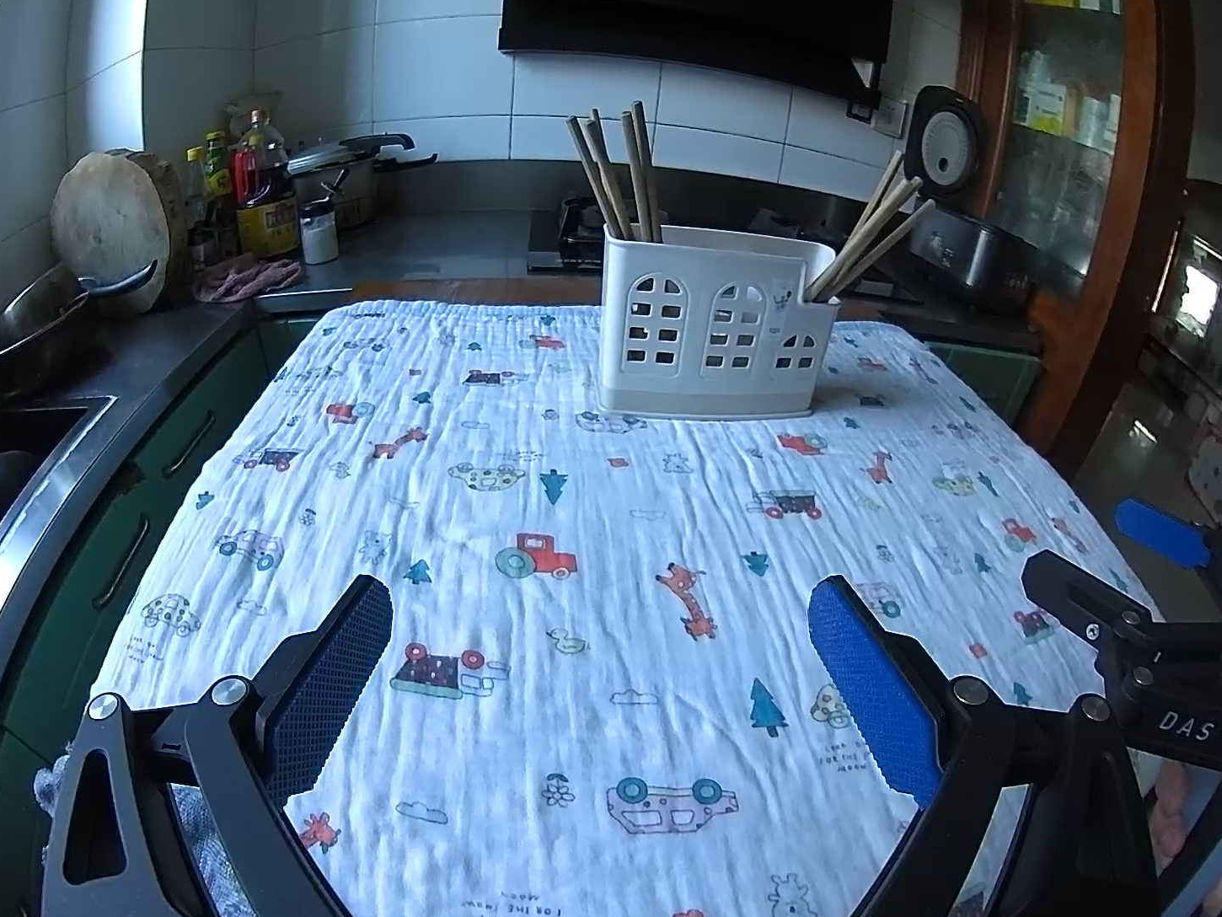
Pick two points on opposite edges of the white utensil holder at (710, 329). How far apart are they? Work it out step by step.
Physical size ≈ 15.7 cm
Edges: (714, 419), (723, 231)
Apparent size = sqrt((723 - 714)^2 + (419 - 231)^2) = 188 px
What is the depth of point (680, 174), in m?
1.096
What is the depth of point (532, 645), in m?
0.244
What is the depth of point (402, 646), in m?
0.234
